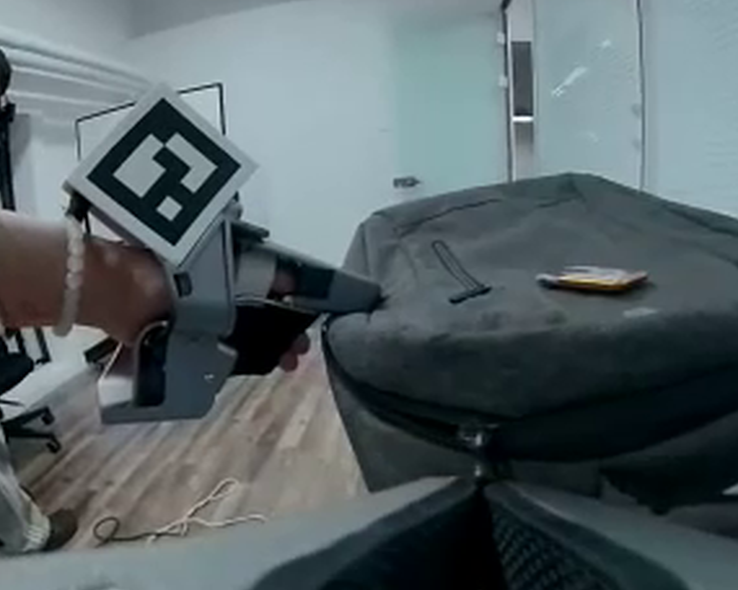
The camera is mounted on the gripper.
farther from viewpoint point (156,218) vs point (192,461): point (192,461)
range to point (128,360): 0.7 feet
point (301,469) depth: 4.9 feet
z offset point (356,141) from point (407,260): 8.9 feet
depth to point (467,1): 8.6 feet
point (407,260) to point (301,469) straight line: 4.6 feet
